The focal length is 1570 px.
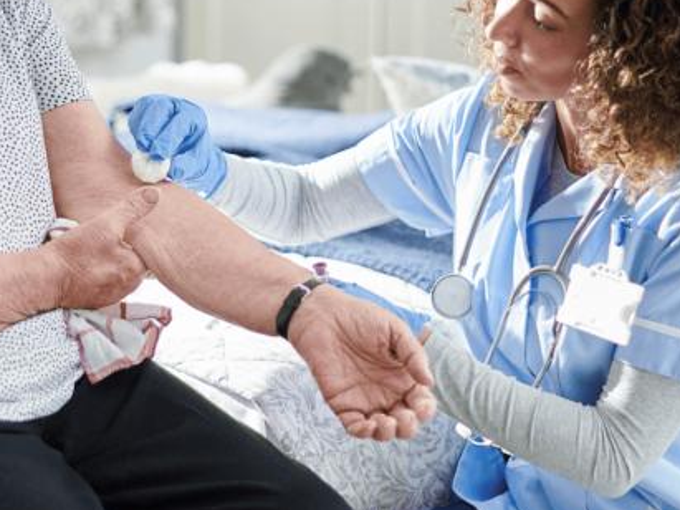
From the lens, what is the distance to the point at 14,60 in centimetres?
158

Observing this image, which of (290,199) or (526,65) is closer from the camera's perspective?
(526,65)

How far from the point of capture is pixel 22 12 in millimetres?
1603

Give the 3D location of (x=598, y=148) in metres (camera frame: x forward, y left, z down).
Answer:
(1.64, -0.26, -0.11)

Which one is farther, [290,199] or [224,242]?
[290,199]

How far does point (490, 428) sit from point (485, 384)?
44 millimetres

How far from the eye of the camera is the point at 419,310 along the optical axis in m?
2.18

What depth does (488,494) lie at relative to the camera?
1849mm

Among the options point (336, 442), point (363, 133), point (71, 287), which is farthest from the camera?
point (363, 133)

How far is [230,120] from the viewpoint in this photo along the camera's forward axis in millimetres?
2663

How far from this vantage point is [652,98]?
5.18ft

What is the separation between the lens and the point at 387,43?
14.2ft

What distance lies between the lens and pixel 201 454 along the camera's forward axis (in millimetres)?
1512

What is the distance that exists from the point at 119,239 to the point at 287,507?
0.97 ft

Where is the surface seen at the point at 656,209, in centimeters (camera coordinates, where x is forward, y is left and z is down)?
(160, -31, -5)

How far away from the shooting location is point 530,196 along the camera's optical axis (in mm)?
1747

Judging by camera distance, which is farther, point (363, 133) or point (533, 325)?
point (363, 133)

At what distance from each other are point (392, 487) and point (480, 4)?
582 mm

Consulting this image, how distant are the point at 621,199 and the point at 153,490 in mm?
573

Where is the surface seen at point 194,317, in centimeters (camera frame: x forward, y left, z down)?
(209, 19, 8)

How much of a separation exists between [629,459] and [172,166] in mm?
588

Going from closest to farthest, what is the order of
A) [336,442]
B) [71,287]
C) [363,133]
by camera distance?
[71,287] → [336,442] → [363,133]

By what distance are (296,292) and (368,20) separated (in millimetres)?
2784
